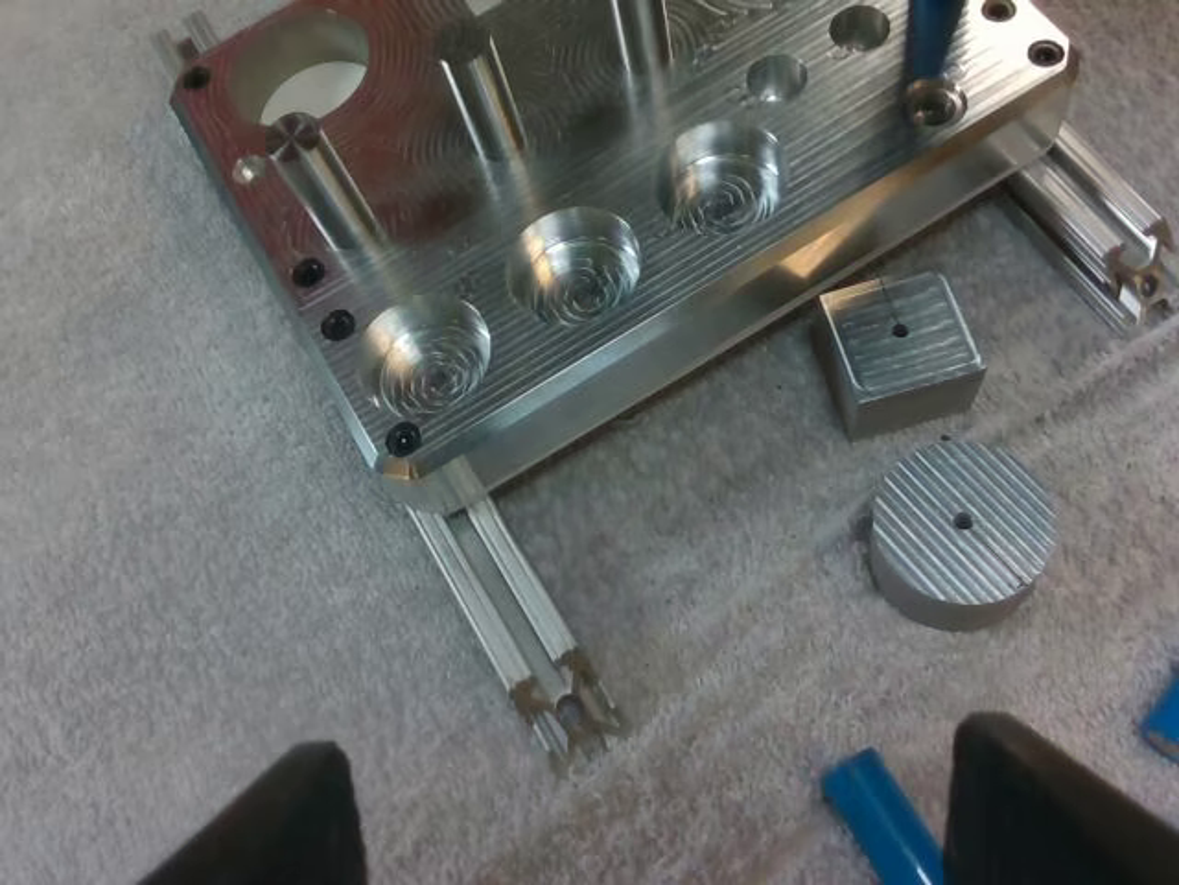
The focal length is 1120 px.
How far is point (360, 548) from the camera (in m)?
0.373
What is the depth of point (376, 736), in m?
0.347
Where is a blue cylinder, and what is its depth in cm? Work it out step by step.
Location: (861, 791)
Endpoints: (859, 843), (913, 808)
Size in pixels = √((913 - 859)² + (843 - 808)²) = 64 px
Actual size ≈ 1.7 cm
Distance = focal length × actual size / size in pixels = 1120 × 1.7 / 64 = 29.8 cm
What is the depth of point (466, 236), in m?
0.345
